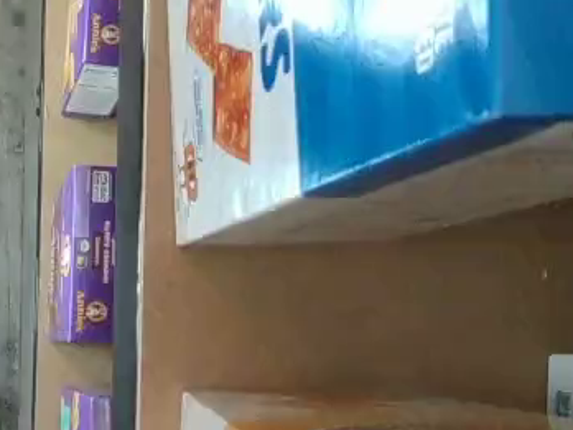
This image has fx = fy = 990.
<question>Let me check the distance from the surface at (147,389) to the surface at (361,364). (Unit: centimeters)</question>
<answer>~7.4 centimetres.</answer>
<question>I want to know how far the surface at (241,302) is from the camera. (Unit: centimeters)</question>
<answer>~32.9 centimetres.</answer>
<question>Taking 10 centimetres as the threshold, is the surface at (147,389) beyond it from the camera?</question>
<answer>Yes.</answer>
<question>does the camera sit more than 10 centimetres from the surface at (287,60)</question>
<answer>Yes.</answer>
<question>For this image, determine the depth of the surface at (425,247). (Unit: centimeters)</question>
<answer>~35.0 centimetres.</answer>
